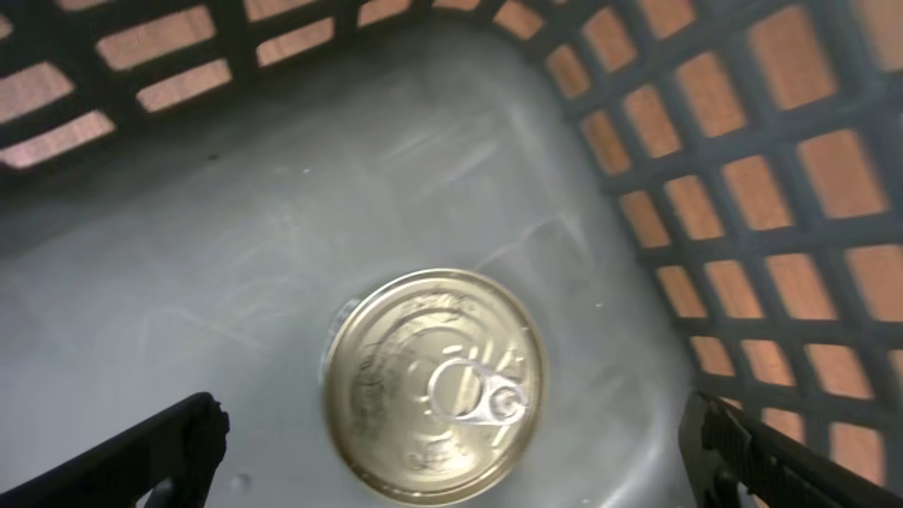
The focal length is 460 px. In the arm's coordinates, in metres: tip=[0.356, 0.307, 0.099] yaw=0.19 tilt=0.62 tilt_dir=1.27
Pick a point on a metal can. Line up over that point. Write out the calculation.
Metal can: pixel (433, 376)
Going straight down, the gripper lands at: (380, 360)
Error right in the image ≈ 0.020 m
Error up in the image ≈ -0.006 m
Image right, in the arm's axes = (cos(yaw), sin(yaw)) = (cos(0.19), sin(0.19)) = (0.982, 0.189)
Image up, in the arm's axes = (-sin(yaw), cos(yaw)) = (-0.189, 0.982)
Move = error right × image right + error up × image up = 0.020 × (0.982, 0.189) + (-0.006) × (-0.189, 0.982) = (0.021, -0.002) m
Goal = tip + move = (0.356, 0.307) + (0.021, -0.002) = (0.377, 0.305) m
Distance to move = √(0.021² + (-0.002)²) = 0.021 m
Already lined up (within 0.02 m)? 0.021 ≥ 0.02, so no
